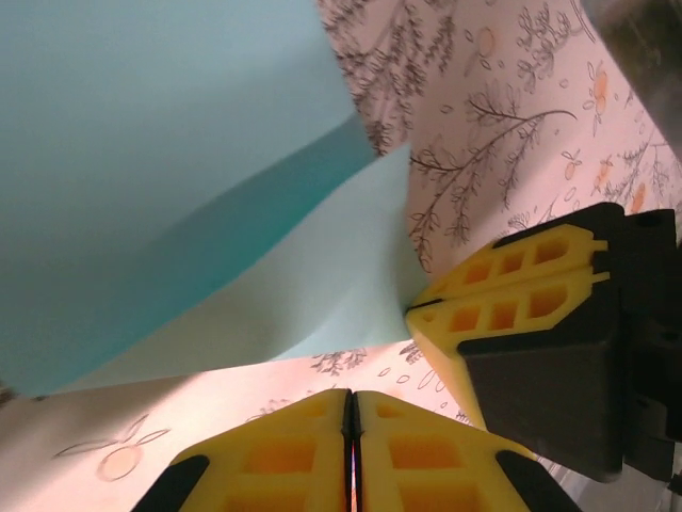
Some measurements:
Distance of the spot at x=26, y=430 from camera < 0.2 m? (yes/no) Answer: Yes
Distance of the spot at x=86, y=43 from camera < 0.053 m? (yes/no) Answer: No
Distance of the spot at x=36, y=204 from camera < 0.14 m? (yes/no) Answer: Yes
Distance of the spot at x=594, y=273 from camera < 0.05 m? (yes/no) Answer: No
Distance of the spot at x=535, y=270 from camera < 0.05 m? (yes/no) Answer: No
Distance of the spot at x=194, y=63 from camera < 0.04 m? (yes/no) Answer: No
